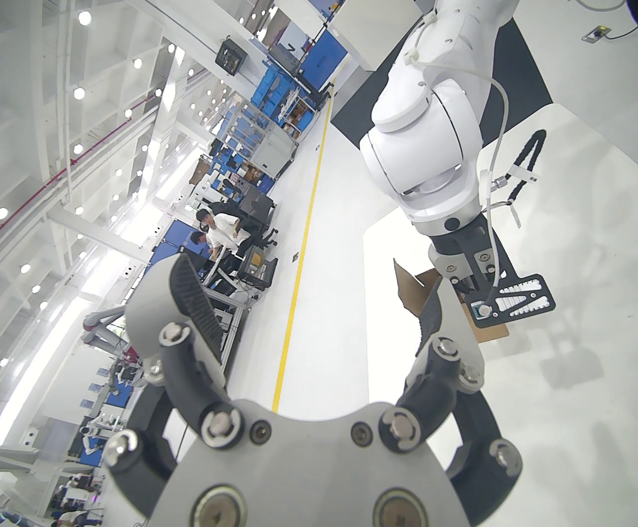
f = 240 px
Is point x=536, y=459 less than 16 cm out from the lens? True or false?
False
Does the gap between the lens and point x=402, y=235 exceed 48 cm? True or false?
True
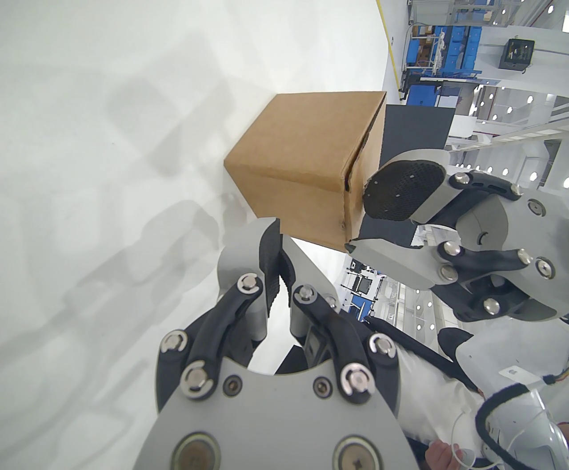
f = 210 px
Is point x=145, y=78 less than 5 cm out from the lens? True or false?
False
Does the gap between the lens and point x=186, y=356 exceed 8.6 cm? True or false?
False
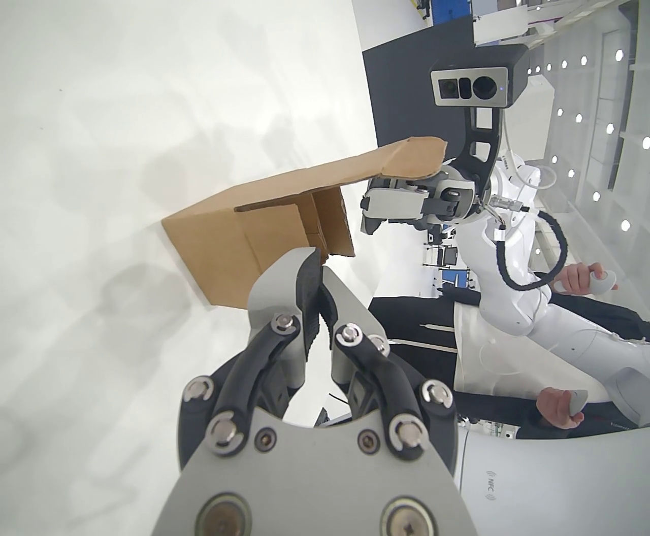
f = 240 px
Is point x=175, y=298 less than 40 cm out from the lens? True or false?
True
Does the gap between the lens and point x=381, y=365 exceed 10 cm? True or false?
False
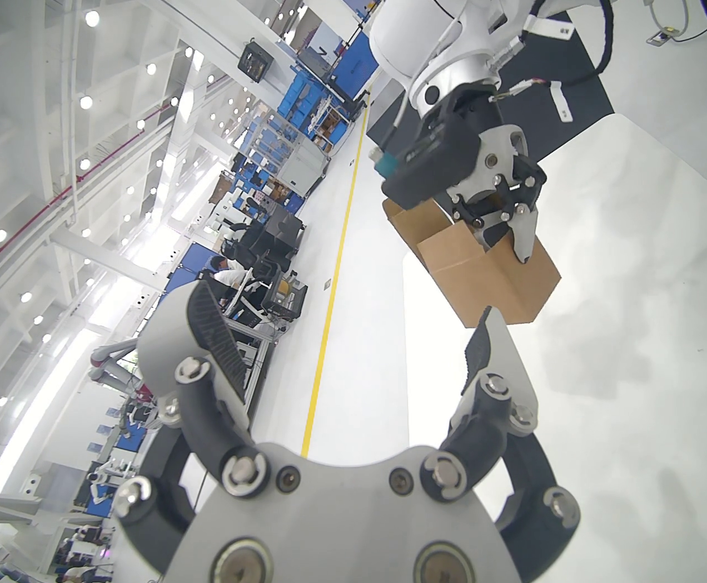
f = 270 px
Is point x=85, y=529 less than 400 cm out from the lens? True or false?
False
Does the gap between the lens and point x=260, y=323 exceed 100 cm? True or false?
True
